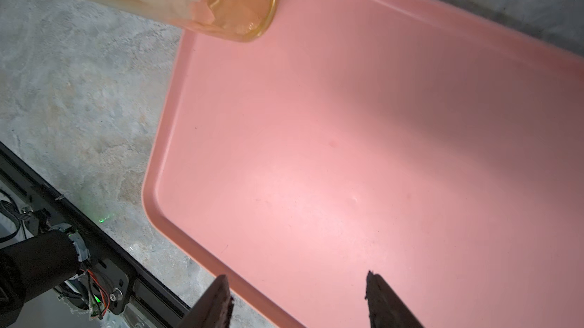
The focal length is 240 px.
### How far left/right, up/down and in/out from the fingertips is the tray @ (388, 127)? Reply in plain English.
Head 2.7 inches to the right, 1.0 inches up and 4.0 inches forward.

